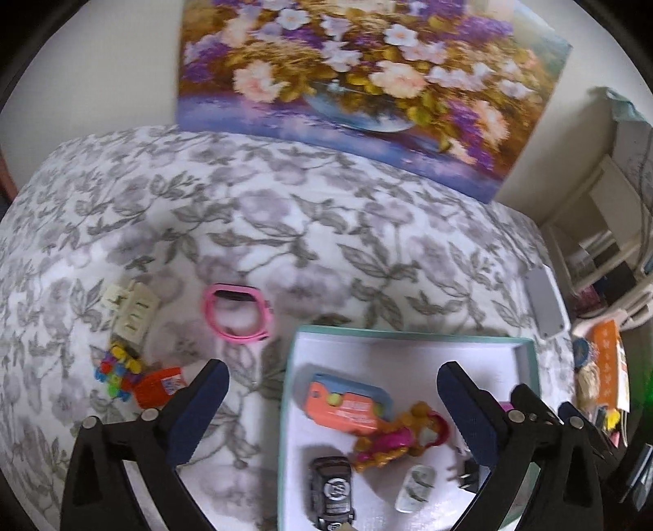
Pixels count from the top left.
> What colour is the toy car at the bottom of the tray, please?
Black
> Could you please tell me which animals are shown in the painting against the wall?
The painting shows flowers rather than animals.
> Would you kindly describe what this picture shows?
A table with a floral cloth holds a white tray of small toys and other little items, with a flower painting behind it and dark gripper fingers in the foreground.
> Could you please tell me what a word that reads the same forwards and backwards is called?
A palindrome
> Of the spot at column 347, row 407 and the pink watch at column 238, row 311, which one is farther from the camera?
the pink watch
